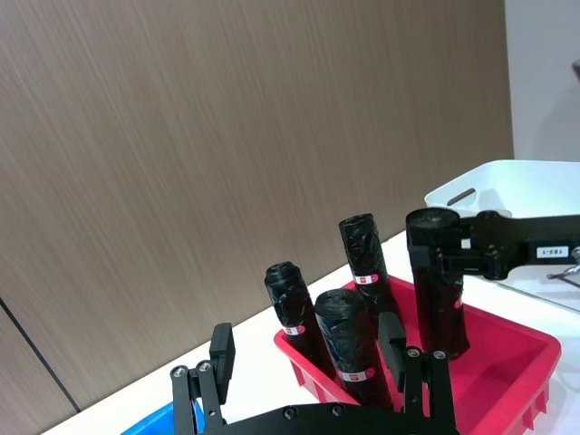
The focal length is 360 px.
(1) camera to point (x=54, y=360) distance pls
(A) 0.803 m (B) 0.470 m
Solution: (B)
(2) Compare the depth of point (x=454, y=297) and point (x=307, y=334). Which is farther?
(A) point (x=307, y=334) (B) point (x=454, y=297)
Solution: (A)
(3) What's the camera's distance to point (x=123, y=116)?
(A) 0.471 m (B) 0.849 m (C) 0.261 m
Solution: (A)
(4) distance point (x=454, y=297) and point (x=385, y=62)
(A) 0.942 m (B) 0.104 m (C) 0.452 m (D) 0.217 m
Solution: (C)
